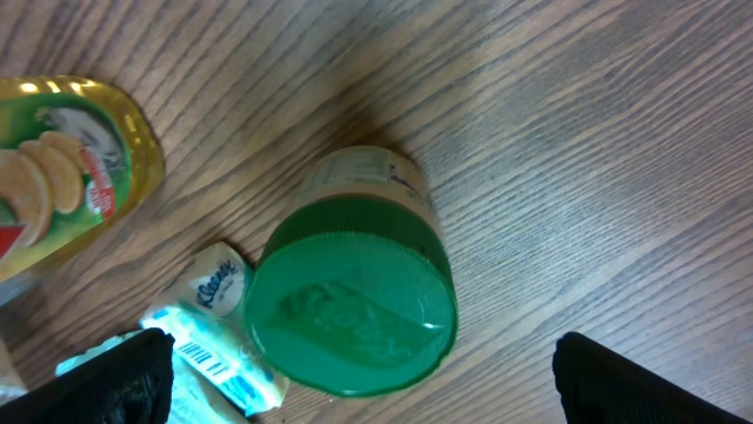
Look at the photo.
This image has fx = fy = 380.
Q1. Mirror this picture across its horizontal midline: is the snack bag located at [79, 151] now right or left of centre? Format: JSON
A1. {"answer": "left"}

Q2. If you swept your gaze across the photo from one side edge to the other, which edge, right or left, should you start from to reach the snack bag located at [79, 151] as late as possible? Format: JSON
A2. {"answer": "right"}

